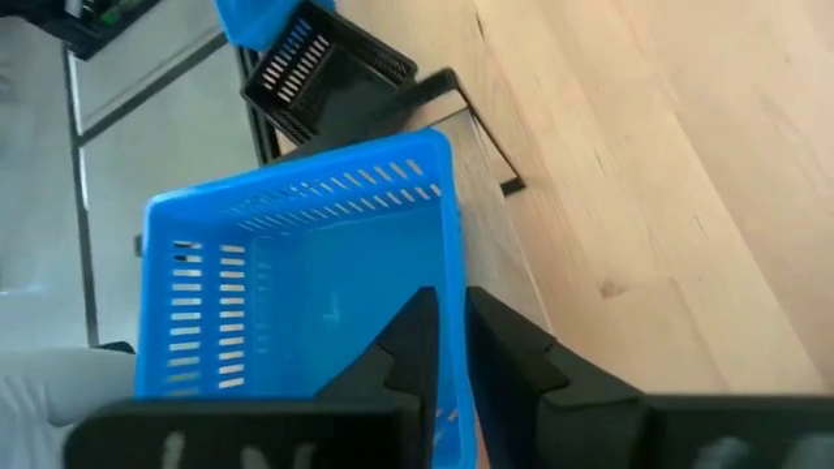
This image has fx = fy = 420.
**Is 600 millimetres forward too far, in the sense that the gripper's fingertips would go past the black basket at pixel column 329, row 73? True or false?**
true

**Give the horizontal direction the blue basket at pixel column 253, row 18 has to move in to be centred in the image.**
right

**The black basket at pixel column 329, row 73 left of the jaws? True or false?**
true

**For the gripper to move toward the blue basket at pixel column 253, row 18, is the correct image-space direction up or down?**
up

